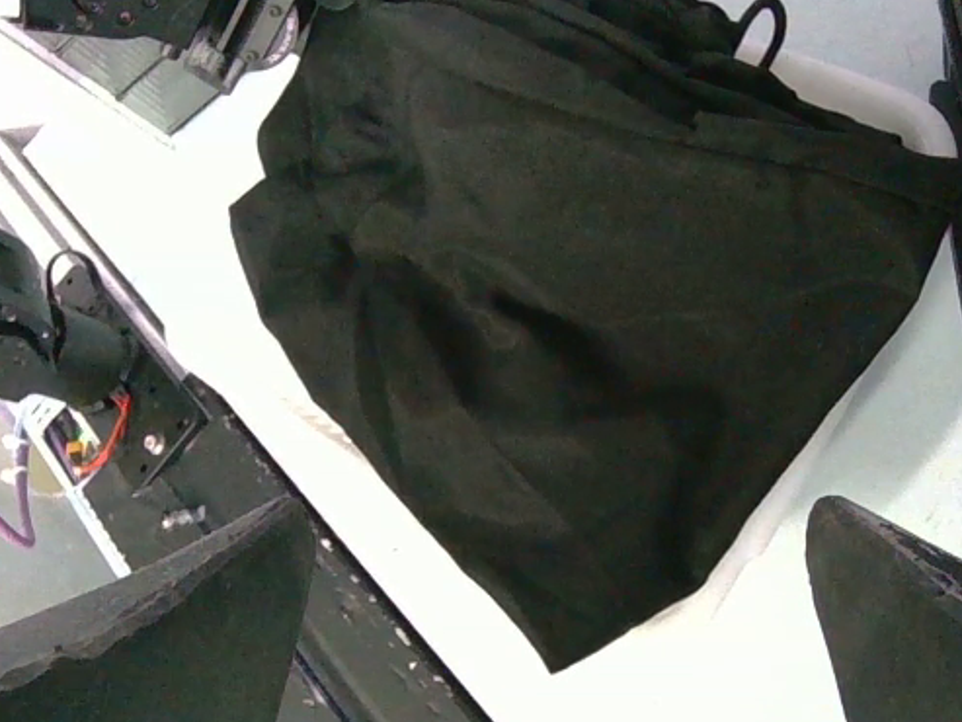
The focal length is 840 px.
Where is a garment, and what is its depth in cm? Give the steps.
Location: (584, 311)
Opposite edges: (380, 475), (724, 18)
Apparent span = √((724 − 380)² + (475 − 18)²) = 572 px
Real span ≈ 24.7 cm
Depth = focal length × real span / apparent span = 840 × 24.7 / 572 = 36.3 cm
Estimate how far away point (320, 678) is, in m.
0.496
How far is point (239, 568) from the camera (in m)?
0.116
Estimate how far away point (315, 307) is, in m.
0.419
